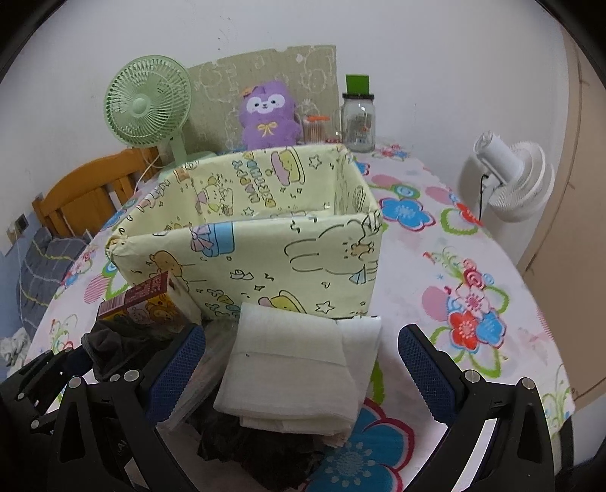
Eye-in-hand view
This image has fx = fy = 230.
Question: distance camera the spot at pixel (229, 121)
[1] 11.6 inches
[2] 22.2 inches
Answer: 2

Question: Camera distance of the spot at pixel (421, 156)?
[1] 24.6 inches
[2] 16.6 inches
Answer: 1

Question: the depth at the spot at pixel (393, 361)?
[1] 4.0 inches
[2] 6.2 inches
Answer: 2

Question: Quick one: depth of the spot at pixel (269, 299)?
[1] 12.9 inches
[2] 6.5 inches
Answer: 2

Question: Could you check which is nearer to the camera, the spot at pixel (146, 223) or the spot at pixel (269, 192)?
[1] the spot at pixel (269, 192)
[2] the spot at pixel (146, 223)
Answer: 2

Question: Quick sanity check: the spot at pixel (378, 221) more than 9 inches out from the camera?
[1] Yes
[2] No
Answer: 2

